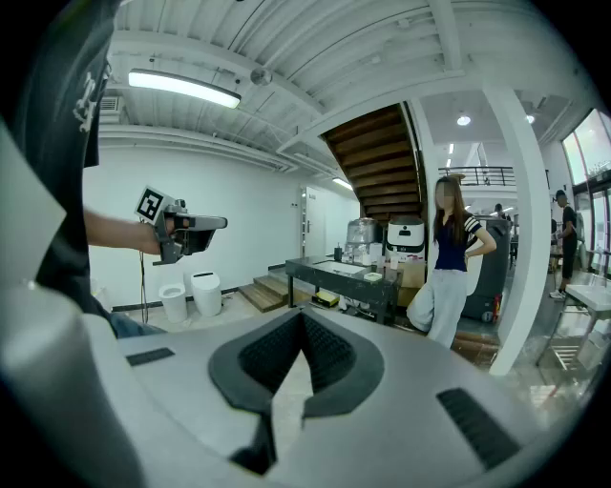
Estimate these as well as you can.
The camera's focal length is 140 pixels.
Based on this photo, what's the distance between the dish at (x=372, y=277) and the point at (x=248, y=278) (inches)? 99.1 in
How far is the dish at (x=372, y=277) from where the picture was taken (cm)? 90.7 cm
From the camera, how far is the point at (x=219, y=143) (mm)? 1832 mm
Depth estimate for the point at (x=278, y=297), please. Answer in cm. 221.4 cm
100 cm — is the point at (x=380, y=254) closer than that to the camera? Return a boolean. false
